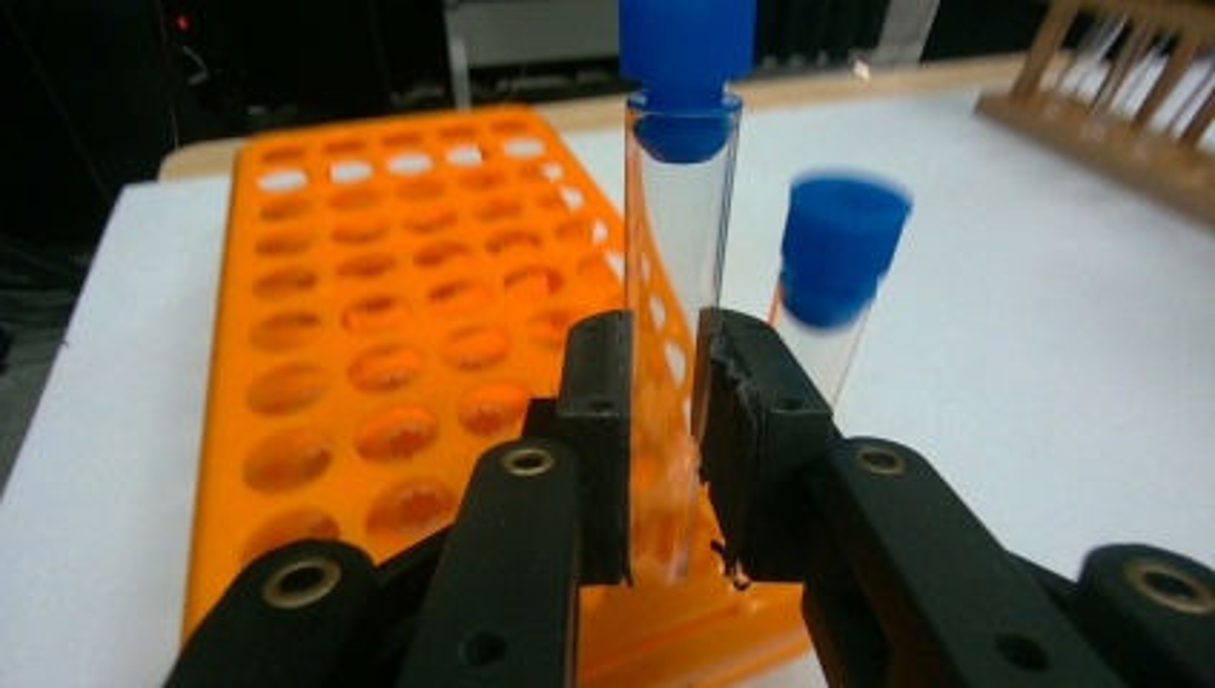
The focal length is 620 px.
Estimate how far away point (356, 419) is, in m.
0.142
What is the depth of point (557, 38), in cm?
162.0
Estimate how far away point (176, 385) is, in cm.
21.2
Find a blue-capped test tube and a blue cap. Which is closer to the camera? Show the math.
Blue-capped test tube: pixel (686, 35), depth ≈ 5.7 cm
Blue cap: pixel (849, 207), depth ≈ 8.5 cm
Comparison: 5.7 < 8.5
Answer: blue-capped test tube
